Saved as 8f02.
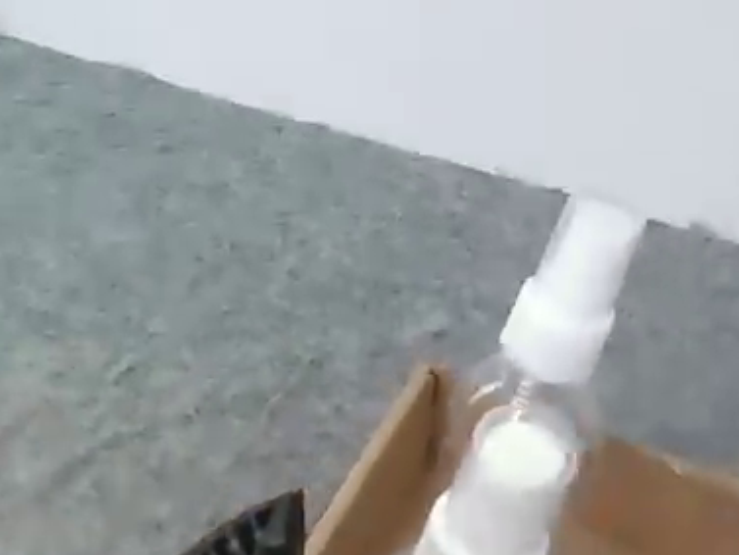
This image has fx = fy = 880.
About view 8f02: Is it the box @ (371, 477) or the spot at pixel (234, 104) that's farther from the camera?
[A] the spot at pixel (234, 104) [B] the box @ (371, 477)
A
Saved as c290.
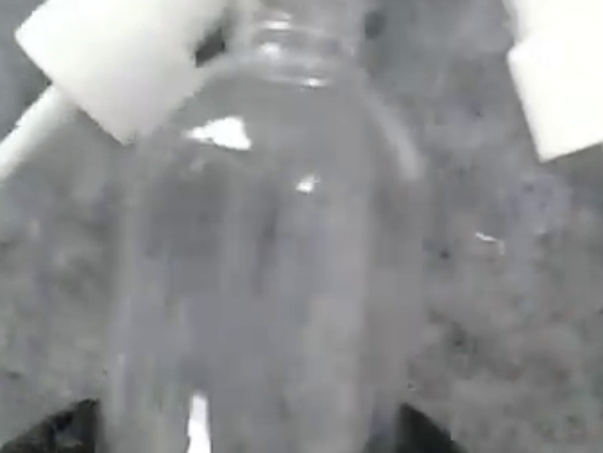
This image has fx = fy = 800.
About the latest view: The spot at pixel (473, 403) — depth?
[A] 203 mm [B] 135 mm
B
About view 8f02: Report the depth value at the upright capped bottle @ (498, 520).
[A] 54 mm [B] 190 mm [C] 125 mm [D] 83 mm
B
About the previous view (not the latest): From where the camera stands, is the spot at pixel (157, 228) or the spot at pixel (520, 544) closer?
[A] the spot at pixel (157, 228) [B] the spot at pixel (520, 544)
B
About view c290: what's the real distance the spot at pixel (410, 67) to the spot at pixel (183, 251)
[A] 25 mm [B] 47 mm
B
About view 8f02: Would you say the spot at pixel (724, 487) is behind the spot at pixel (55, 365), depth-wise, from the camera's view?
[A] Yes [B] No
B
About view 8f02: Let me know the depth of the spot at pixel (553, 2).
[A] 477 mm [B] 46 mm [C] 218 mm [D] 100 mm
A
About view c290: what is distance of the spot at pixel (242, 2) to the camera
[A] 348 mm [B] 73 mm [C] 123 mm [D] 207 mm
C
